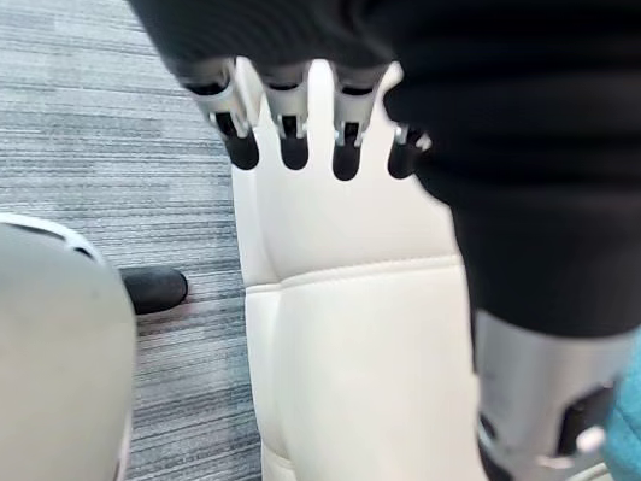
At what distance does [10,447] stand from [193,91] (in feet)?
0.44

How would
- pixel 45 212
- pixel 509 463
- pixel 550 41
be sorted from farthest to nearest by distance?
pixel 45 212 → pixel 509 463 → pixel 550 41

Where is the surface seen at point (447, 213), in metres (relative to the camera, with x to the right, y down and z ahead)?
(0.094, -0.020, 0.269)

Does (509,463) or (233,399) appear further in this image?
(233,399)

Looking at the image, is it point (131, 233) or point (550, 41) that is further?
point (131, 233)

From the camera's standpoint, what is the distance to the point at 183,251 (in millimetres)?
564

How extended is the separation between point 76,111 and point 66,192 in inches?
4.85

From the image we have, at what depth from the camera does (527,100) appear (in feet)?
0.14

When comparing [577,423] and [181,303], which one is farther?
[181,303]

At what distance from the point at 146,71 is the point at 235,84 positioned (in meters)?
0.58

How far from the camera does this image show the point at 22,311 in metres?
0.15

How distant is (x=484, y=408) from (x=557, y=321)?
2.7 centimetres

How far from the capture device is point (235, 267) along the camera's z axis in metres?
0.59

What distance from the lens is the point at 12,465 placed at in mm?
123

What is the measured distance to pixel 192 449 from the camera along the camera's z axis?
0.53 metres

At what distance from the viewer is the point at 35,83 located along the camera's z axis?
0.53 m

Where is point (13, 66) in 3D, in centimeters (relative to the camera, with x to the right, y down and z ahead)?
(-44.2, -25.0, 52.4)

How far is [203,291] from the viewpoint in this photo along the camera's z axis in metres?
0.56

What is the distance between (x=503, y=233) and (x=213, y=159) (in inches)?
23.63

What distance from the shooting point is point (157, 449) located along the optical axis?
0.52 metres

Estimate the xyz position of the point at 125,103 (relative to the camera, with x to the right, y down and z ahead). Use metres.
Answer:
(-0.301, -0.212, 0.564)

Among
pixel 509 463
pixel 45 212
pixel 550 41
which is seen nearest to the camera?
pixel 550 41

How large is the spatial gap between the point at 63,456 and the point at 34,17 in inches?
26.07
